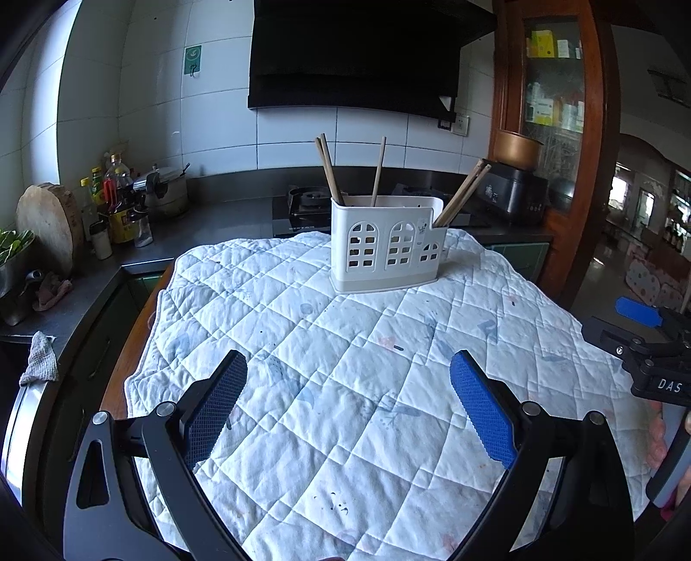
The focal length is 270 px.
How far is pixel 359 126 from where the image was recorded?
100.1cm

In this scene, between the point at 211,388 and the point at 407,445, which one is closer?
the point at 211,388

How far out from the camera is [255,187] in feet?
3.27

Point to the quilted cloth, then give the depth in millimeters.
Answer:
(346, 389), 269 millimeters

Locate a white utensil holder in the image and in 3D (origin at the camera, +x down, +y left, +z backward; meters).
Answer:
(389,250), at (-0.043, -0.062, -0.404)

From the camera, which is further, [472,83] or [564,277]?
[472,83]

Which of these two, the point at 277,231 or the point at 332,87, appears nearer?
the point at 277,231

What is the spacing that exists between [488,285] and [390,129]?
886 millimetres

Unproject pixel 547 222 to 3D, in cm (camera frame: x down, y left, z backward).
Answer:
(-25.6, -89.5, -93.7)

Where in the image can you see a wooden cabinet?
(556,108)

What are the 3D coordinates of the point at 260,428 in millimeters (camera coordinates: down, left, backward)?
(145, 86, -219)

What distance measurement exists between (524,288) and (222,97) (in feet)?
3.86

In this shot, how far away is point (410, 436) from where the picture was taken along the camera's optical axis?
0.717ft

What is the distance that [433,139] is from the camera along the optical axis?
110.4 cm

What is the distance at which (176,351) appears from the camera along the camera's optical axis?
29.0 cm

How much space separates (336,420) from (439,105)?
124.3 centimetres

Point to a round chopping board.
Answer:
[47,225]

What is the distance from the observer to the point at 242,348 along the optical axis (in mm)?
311

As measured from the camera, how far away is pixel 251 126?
34.91 inches

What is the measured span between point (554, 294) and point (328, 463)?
1234 mm

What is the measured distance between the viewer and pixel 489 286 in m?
0.47
